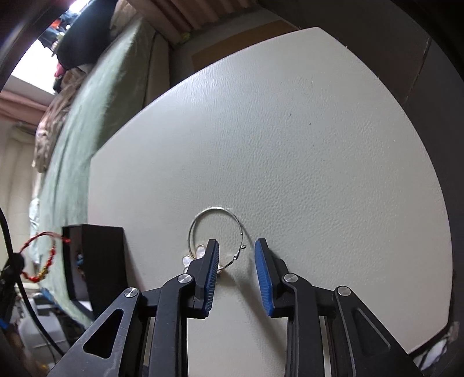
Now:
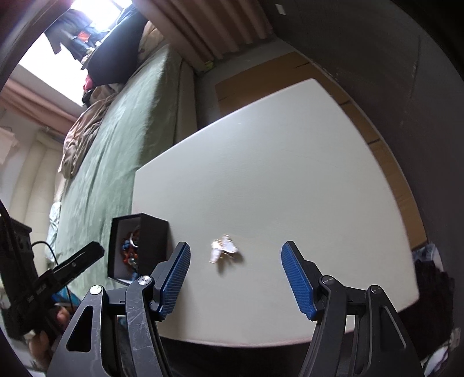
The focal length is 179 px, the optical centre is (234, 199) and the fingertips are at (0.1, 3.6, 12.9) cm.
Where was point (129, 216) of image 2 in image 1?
[74, 225]
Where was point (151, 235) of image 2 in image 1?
[99, 250]
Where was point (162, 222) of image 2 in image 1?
[114, 230]
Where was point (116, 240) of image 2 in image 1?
[70, 253]
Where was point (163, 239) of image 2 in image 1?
[119, 251]
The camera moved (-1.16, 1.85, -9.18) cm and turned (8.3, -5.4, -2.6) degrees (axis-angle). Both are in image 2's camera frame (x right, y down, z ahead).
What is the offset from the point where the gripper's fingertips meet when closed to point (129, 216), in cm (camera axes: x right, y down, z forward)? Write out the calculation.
In image 1: (74, 225)
Lens distortion: too large to triangulate
Estimated depth ≈ 25.5 cm
Right of the camera ≈ -17.1 cm
Down from the camera ≈ 2.7 cm
From the fingertips = (right, down, depth) - fingertips = (-17.1, 2.7, 25.5) - (0.1, 3.6, 12.9) = (-17.2, -0.9, 12.6) cm
Between the fingers? no
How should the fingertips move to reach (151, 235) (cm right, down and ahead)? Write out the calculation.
In image 1: (99, 250)
Lens distortion: too large to triangulate
Estimated depth ≈ 24.6 cm
Right of the camera ≈ -12.5 cm
Down from the camera ≈ 5.4 cm
From the fingertips = (right, down, depth) - fingertips = (-12.5, 5.4, 24.6) - (0.1, 3.6, 12.9) = (-12.6, 1.8, 11.7) cm
Between the fingers? no
